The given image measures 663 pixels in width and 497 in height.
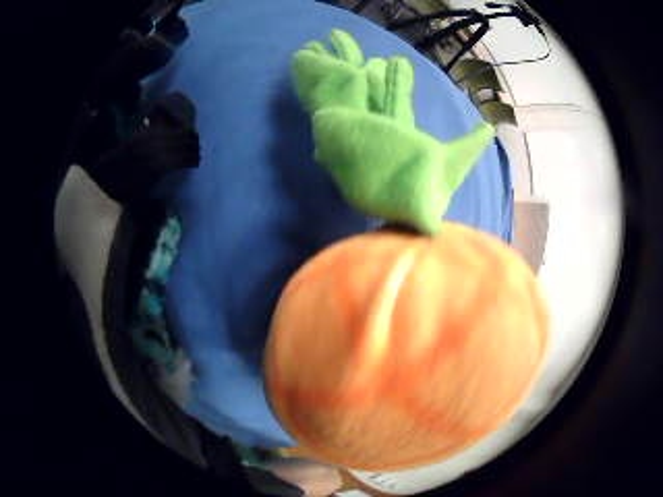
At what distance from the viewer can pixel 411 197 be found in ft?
0.078

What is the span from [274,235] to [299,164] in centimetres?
1.9

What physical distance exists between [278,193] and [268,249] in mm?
14

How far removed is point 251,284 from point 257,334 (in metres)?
0.016

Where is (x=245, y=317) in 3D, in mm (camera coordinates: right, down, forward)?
(-26, 23, 38)

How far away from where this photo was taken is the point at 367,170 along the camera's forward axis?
27 mm

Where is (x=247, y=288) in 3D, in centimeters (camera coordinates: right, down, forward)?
(-2.4, 1.3, 3.7)

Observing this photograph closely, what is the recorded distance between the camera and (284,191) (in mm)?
37

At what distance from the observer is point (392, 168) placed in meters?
0.026

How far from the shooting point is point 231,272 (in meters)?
0.036

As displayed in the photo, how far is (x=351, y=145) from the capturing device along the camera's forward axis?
28mm

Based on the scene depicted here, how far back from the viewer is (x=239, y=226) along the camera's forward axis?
0.036 meters

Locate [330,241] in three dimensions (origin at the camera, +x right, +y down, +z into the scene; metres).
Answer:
(-0.002, 0.001, 0.040)

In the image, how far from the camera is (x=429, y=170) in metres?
0.024

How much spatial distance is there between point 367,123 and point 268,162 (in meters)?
0.026

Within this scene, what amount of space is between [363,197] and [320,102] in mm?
30

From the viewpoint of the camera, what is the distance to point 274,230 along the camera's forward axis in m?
0.038
